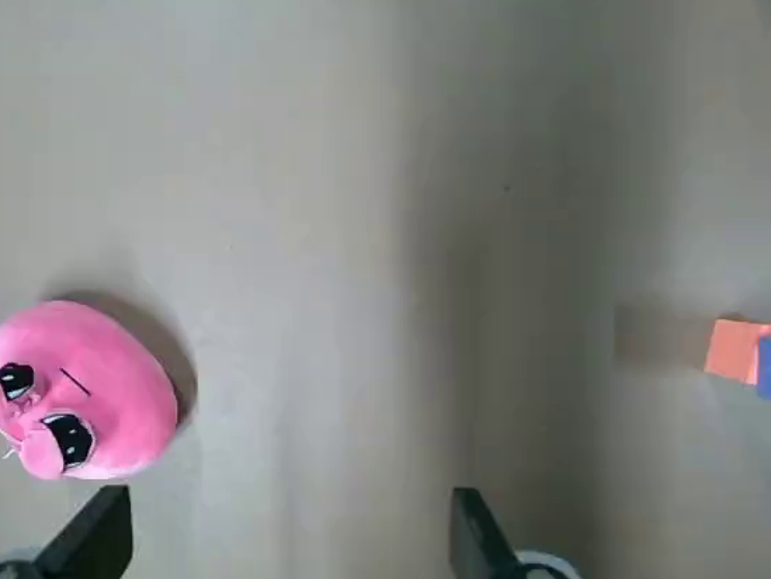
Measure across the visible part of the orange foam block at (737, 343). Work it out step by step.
Actual span ≈ 5.9 cm
Opposite edges: (728, 377), (744, 322)
Span in the image = √((744 − 728)² + (377 − 322)²) = 57 px
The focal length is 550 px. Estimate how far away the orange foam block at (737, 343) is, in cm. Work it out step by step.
Distance from the camera = focal length × actual span ÷ span in the image = 550 × 5.9 ÷ 57 = 56.9 cm
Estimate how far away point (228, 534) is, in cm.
63.0
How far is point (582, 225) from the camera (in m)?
0.585
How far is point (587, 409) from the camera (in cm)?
60.9
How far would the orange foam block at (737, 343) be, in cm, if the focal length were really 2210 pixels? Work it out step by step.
Distance from the camera = focal length × actual span ÷ span in the image = 2210 × 5.9 ÷ 57 = 228.8 cm
